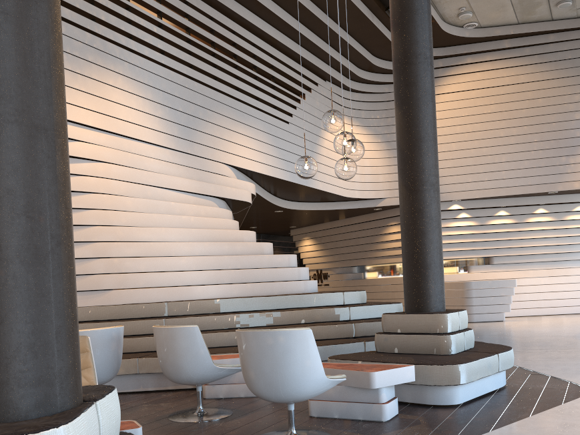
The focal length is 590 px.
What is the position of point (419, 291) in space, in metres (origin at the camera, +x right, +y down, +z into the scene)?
(1.18, 0.68, 5.35)

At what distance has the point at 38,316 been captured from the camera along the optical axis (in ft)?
4.98

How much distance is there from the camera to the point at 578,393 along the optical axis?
15.7 ft

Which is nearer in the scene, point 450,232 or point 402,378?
point 402,378

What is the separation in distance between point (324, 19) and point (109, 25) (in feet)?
15.4

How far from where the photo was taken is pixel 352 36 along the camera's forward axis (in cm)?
1193

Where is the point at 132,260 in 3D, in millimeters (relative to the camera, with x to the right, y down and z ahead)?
(-1803, 492, 6701)

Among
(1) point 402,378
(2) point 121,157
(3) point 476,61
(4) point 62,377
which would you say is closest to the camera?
(4) point 62,377

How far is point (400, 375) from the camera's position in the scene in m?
4.29

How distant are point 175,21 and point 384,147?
6.49 meters

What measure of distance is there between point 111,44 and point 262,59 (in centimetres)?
375

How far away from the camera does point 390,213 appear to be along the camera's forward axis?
46.5 ft

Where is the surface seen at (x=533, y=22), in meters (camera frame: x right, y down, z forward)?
(4.98, -3.95, 12.74)

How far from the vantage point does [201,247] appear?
729cm

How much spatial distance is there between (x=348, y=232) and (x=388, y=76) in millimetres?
4245

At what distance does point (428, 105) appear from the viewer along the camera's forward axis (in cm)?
554

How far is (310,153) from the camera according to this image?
1159 cm

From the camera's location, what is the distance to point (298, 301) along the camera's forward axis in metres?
7.12

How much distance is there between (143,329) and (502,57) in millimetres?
10134

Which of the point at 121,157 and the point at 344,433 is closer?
the point at 344,433

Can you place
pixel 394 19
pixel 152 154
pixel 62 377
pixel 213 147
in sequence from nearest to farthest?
pixel 62 377 < pixel 394 19 < pixel 152 154 < pixel 213 147

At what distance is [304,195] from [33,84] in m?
10.9

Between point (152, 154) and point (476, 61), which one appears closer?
point (152, 154)
